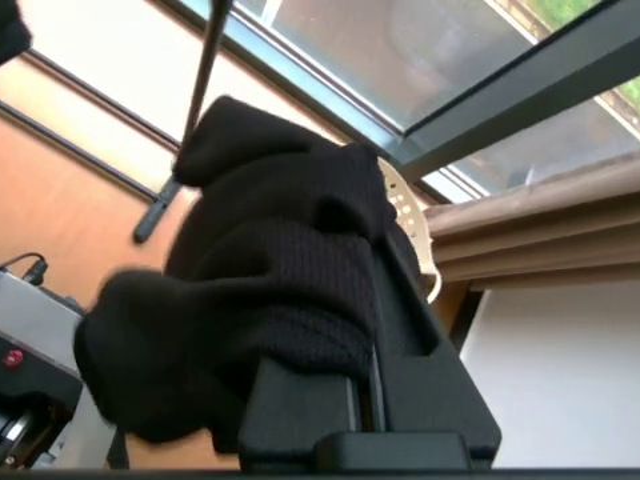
depth from camera for point (299, 76)
=> 1.40m
What's the range from the camera to point (536, 294)?
=> 1.25m
Point (490, 331) is how far from the camera?
=> 1.33m
If you measured from the camera, would point (295, 112) or point (168, 212) be closer?
=> point (168, 212)
How far back from the lens is point (488, 346)?
=> 1.30m
How much distance separates the camera from point (527, 350)?
=> 1.16m
